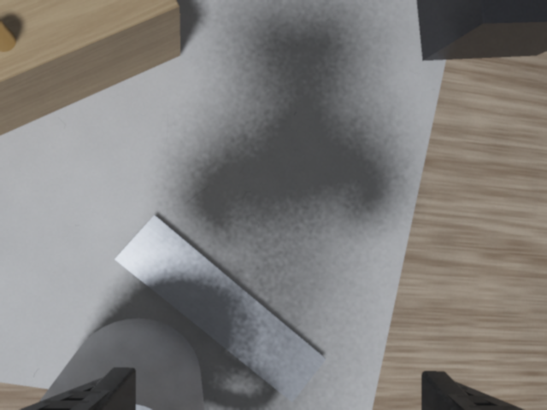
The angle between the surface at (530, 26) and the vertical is 0 deg.
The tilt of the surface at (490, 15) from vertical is 90 deg.
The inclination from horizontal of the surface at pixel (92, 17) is 0 deg.
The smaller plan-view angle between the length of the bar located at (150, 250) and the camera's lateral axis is 41 deg.
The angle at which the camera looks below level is 79 deg.
